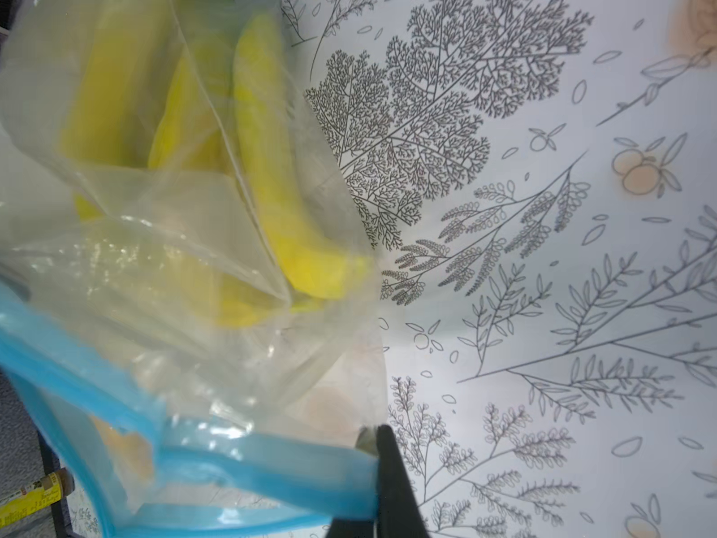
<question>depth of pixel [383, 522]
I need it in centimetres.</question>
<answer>6.1cm from the camera.</answer>
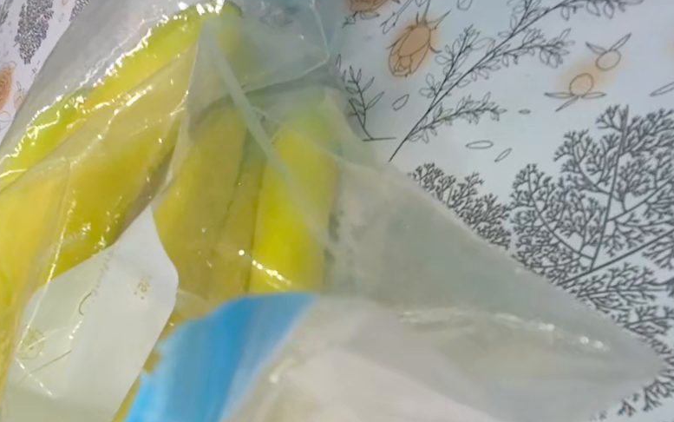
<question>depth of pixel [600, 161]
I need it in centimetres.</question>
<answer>20.6cm from the camera.</answer>
